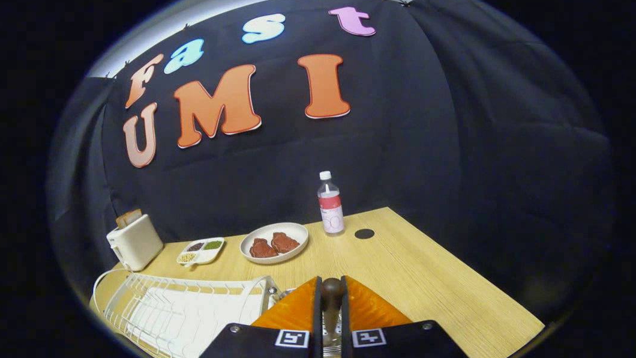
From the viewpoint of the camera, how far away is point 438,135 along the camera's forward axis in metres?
0.61

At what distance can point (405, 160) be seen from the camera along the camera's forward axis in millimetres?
640

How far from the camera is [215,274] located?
35.7 centimetres

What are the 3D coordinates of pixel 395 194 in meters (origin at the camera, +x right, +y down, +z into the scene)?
(0.282, 0.060, 0.674)

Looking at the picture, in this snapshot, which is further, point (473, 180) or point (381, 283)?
point (473, 180)

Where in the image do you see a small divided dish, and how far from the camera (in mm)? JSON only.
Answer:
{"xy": [201, 250], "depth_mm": 462}

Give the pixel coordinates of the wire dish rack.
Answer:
(180, 316)

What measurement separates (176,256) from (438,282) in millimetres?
688

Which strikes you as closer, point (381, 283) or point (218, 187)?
point (381, 283)

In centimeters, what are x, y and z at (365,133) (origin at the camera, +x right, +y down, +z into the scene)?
(15.4, -17.8, 62.8)

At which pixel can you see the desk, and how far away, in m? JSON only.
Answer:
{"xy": [419, 273], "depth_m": 0.262}

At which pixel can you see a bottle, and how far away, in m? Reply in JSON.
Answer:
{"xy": [330, 203], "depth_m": 0.468}

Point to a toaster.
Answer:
[133,241]

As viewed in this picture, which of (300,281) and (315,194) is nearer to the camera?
(300,281)

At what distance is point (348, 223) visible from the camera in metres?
0.54

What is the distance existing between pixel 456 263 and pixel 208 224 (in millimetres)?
771

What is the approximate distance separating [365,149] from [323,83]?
0.971 ft

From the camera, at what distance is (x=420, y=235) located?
0.38m

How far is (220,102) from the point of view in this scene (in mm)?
573

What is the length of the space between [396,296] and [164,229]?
901 mm

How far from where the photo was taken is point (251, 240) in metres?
0.50

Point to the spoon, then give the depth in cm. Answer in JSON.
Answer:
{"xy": [333, 301], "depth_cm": 9.9}

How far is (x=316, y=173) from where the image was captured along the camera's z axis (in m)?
0.64
